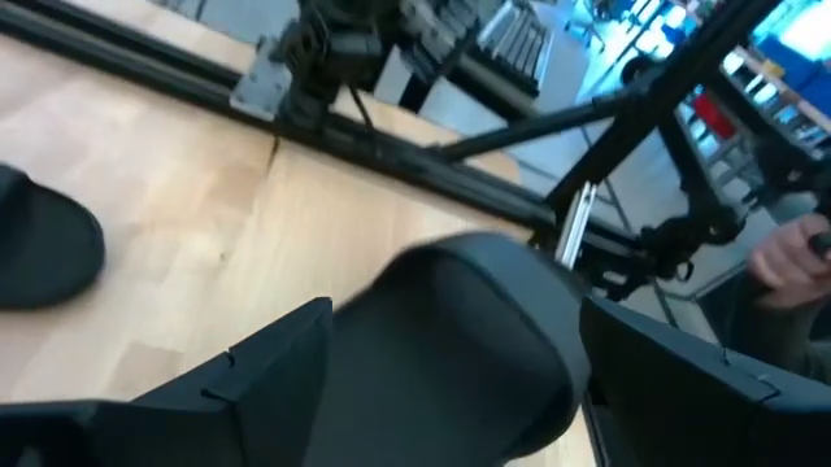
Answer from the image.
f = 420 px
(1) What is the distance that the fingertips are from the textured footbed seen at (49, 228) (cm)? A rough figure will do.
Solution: 32 centimetres
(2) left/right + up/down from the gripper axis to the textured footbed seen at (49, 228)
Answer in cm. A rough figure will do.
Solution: left 27 centimetres, then down 4 centimetres
